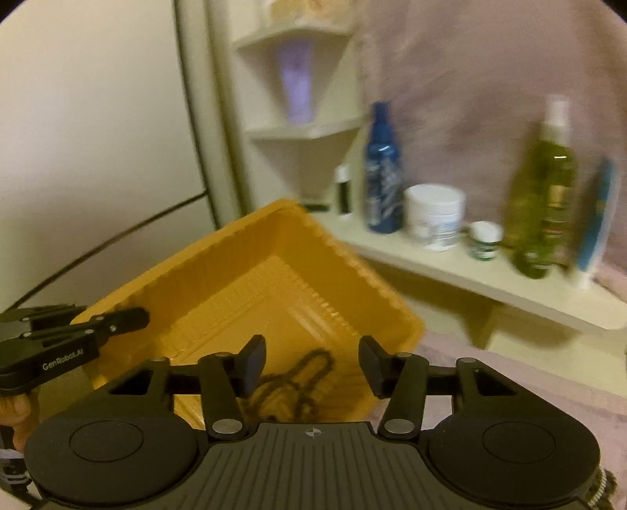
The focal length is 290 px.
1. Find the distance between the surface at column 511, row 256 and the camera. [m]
0.270 metres
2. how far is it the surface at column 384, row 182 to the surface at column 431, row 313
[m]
0.181 metres
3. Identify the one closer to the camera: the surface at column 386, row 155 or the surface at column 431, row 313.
the surface at column 386, row 155
